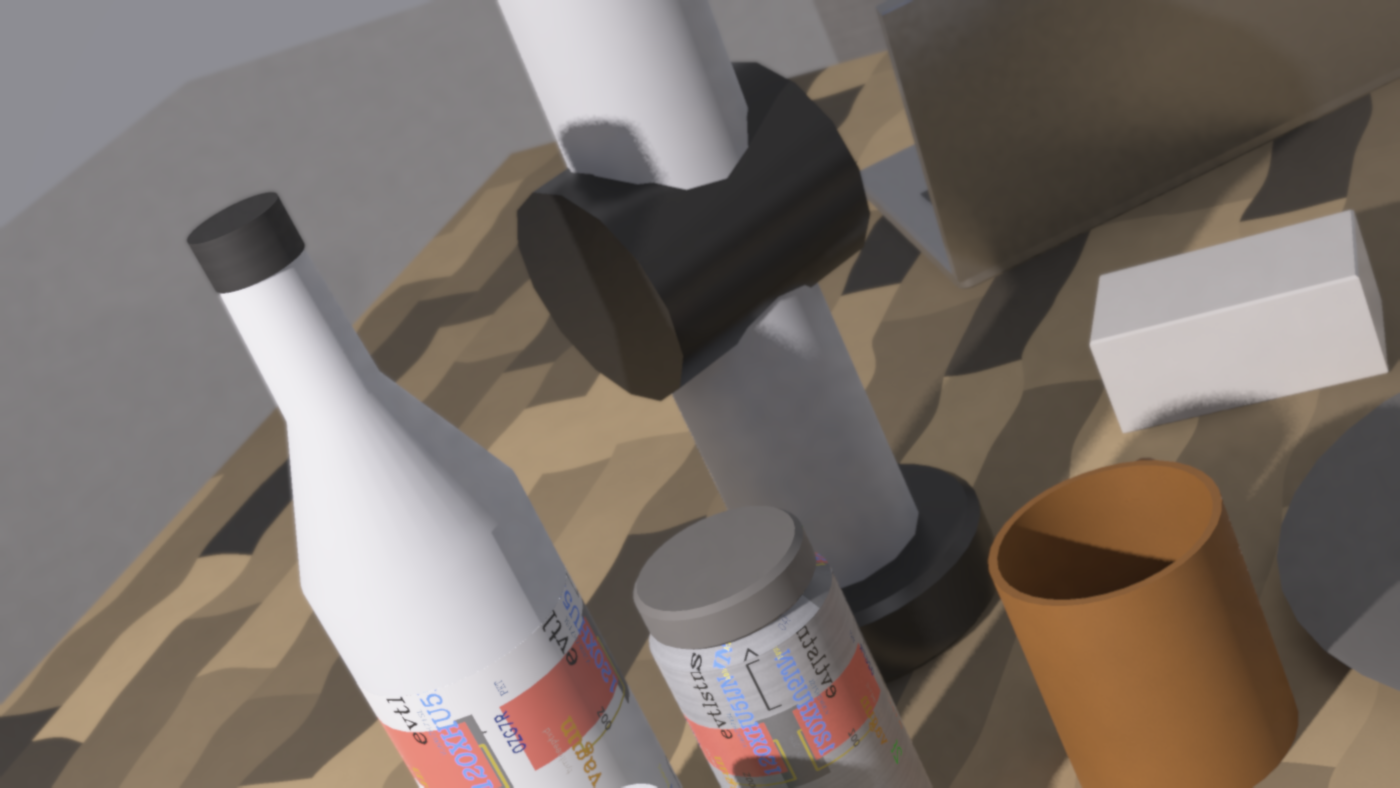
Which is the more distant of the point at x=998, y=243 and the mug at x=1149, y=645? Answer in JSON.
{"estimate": "point at x=998, y=243"}
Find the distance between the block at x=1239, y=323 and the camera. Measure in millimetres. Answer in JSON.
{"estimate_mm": 846}
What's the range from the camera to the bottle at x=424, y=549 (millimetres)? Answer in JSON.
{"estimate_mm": 611}
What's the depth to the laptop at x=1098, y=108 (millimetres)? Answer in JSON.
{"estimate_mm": 1020}
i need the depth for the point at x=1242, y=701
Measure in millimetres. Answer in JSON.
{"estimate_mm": 655}
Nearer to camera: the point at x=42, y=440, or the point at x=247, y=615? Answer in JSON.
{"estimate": "point at x=247, y=615"}
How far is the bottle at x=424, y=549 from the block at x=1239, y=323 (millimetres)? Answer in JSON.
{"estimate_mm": 394}
